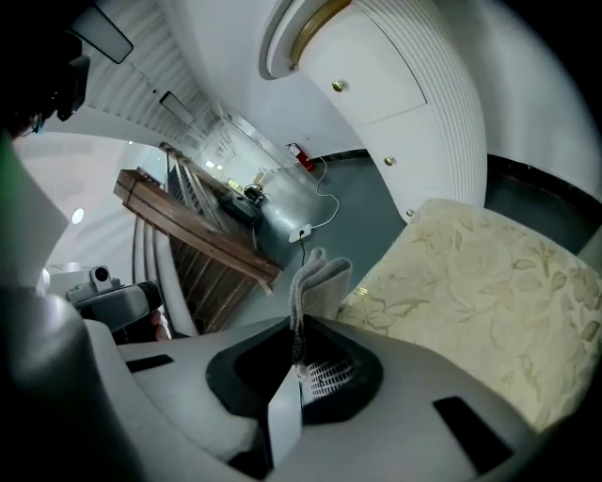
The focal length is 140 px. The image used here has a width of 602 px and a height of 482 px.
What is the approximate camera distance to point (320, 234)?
1017 mm

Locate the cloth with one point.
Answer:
(319,281)

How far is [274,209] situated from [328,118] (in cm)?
142.2

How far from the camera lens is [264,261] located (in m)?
1.029

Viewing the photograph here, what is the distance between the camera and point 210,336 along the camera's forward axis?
6.6 centimetres

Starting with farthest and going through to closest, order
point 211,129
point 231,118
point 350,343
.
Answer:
point 211,129
point 231,118
point 350,343

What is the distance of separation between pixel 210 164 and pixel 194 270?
3259 mm

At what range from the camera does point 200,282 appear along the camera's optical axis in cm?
152.1

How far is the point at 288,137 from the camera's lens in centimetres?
170.1

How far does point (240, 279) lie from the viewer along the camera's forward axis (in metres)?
1.222

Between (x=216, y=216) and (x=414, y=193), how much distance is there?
176.2cm

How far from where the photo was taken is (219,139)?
3083mm

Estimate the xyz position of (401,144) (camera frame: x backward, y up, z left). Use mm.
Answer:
(-251, 232, -236)

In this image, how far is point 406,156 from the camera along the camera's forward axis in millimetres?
270

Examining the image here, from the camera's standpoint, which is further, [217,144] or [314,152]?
[217,144]

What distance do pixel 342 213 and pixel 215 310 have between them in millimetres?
1567

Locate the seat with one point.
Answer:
(471,282)

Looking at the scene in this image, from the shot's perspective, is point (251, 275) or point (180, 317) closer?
point (251, 275)

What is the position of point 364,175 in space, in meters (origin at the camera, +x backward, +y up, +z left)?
(-0.996, 0.532, -0.501)
